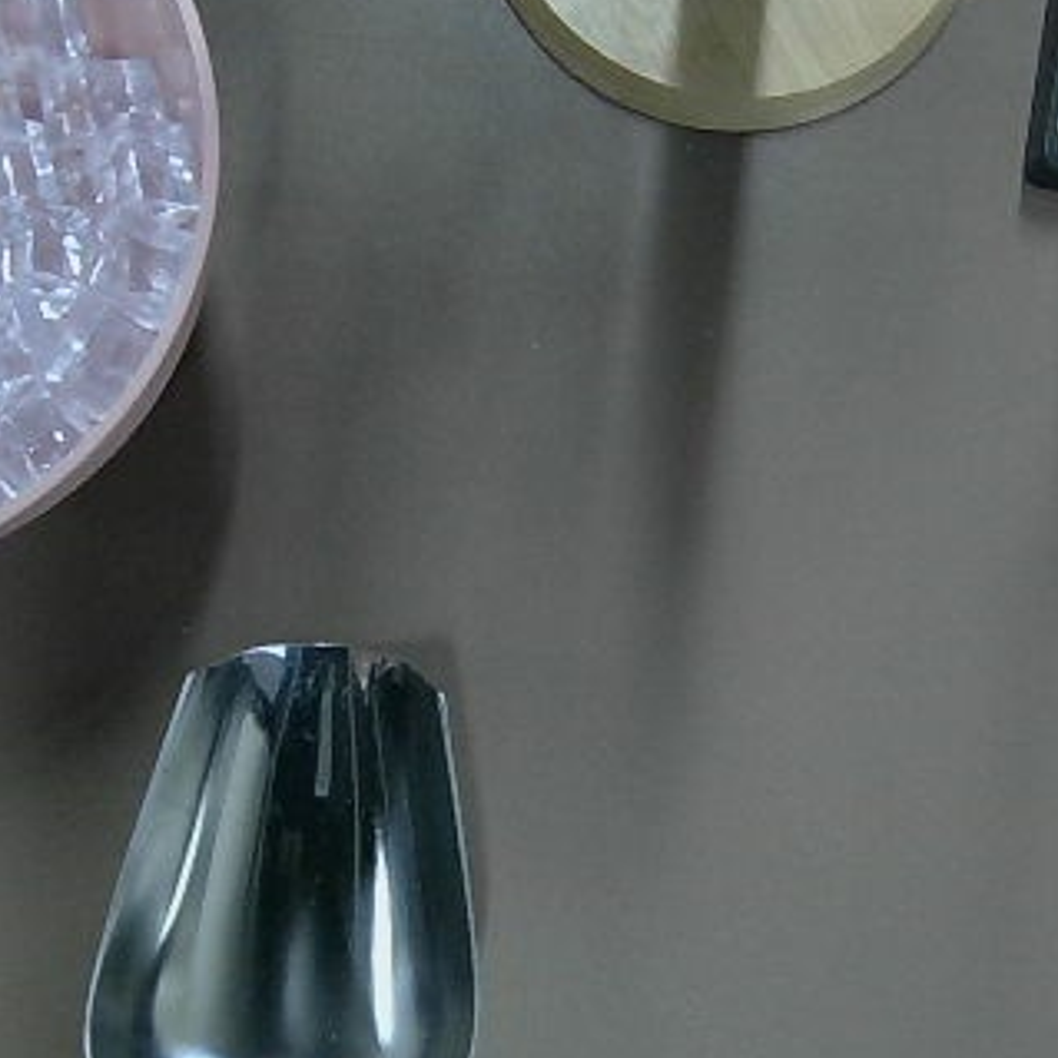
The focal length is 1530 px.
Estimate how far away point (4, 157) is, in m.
0.393
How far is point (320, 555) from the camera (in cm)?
43.4
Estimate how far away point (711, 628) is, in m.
0.438
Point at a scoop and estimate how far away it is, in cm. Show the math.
Position in the image: (283, 1003)
Edge pixels: (87, 1026), (472, 1026)
Apparent span = 472 - 87 = 385 px
True span ≈ 9.6 cm
Distance from the camera = focal length * true span / apparent span = 1530 * 9.6 / 385 = 38.2 cm
